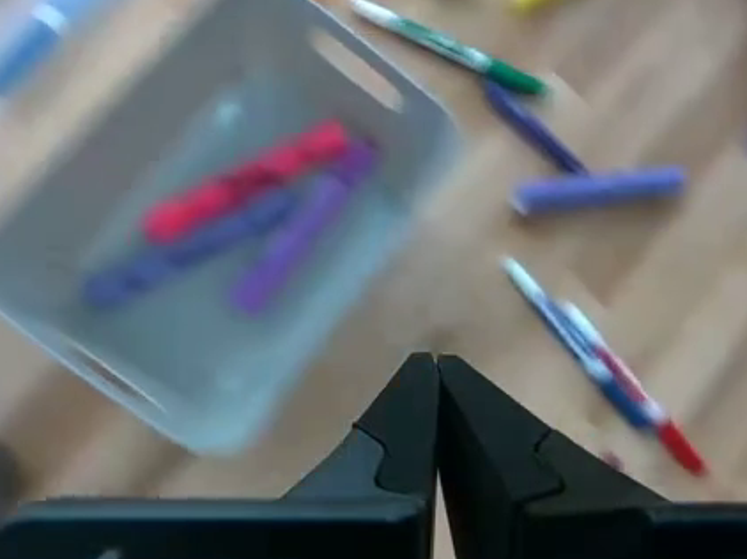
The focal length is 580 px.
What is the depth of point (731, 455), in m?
0.376
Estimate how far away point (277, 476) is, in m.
0.318
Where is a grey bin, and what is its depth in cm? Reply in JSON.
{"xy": [199, 363], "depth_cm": 31.2}
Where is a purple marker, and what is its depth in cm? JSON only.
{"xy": [289, 246], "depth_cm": 31.7}
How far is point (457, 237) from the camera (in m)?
0.357
